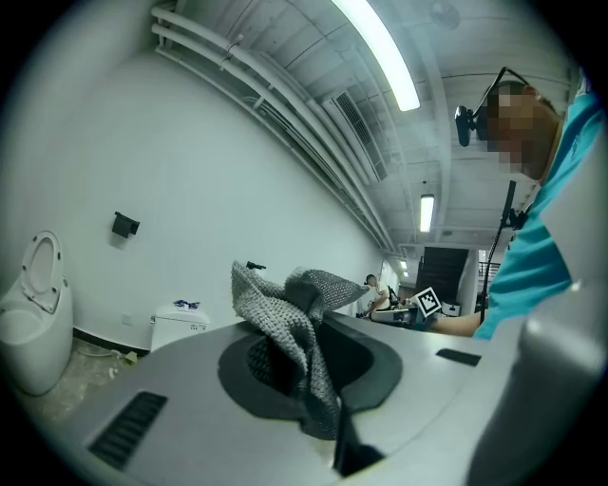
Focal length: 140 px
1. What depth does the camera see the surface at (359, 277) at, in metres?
3.138 metres, roughly.
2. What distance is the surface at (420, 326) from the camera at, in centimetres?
About 27.4 centimetres from the camera.
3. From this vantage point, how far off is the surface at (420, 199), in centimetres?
Estimated at 200.3 centimetres.
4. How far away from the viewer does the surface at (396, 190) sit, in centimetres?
Looks like 203.7 centimetres.
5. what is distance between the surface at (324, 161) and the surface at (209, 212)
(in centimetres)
approx 145.6 centimetres
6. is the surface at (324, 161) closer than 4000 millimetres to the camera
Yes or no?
Yes.
